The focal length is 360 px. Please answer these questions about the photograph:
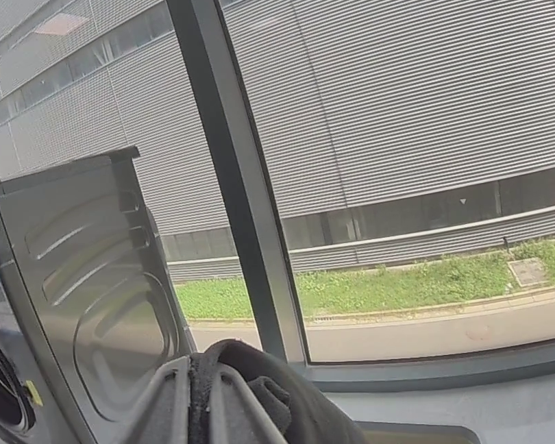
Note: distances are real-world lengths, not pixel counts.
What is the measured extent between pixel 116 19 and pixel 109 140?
392 mm

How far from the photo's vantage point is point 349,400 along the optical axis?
1008 mm

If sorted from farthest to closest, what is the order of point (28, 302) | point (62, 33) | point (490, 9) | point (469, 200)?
point (62, 33) → point (469, 200) → point (490, 9) → point (28, 302)

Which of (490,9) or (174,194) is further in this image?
(174,194)

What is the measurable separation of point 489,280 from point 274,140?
658 millimetres

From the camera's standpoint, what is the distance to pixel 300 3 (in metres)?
0.737

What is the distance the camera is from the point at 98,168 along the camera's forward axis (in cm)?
62.2

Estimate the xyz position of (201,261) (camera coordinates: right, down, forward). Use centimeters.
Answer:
(-22.9, 12.4, 108.4)

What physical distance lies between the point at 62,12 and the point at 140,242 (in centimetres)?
89.9

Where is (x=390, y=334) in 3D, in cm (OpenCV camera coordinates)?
(32.6, 31.6, 101.5)

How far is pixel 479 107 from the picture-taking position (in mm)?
745

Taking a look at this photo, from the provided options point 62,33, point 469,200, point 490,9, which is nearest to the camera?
point 490,9

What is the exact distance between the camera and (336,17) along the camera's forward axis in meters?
0.738

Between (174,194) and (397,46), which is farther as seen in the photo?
(174,194)

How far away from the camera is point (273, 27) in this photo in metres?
0.773

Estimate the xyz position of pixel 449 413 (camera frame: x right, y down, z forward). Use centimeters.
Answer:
(46.2, 49.5, 87.1)

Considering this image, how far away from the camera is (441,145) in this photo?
0.791 meters

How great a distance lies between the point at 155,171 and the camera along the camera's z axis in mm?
1027

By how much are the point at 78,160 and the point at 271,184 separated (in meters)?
0.496

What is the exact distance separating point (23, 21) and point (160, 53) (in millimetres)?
689

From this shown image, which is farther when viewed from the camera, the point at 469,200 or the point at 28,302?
the point at 469,200

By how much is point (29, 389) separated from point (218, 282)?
655 mm

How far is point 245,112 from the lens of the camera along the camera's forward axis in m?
0.859
